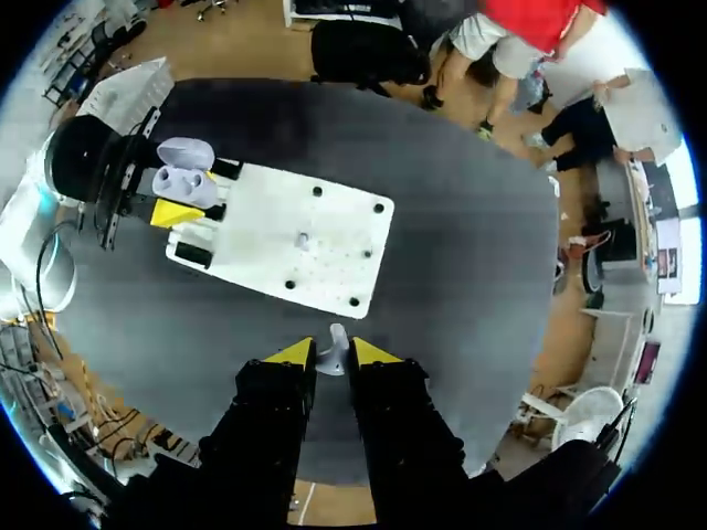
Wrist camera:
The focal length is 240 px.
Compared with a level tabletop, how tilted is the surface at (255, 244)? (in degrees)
0
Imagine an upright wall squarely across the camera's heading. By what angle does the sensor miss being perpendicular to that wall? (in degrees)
7
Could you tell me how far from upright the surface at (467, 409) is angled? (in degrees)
90
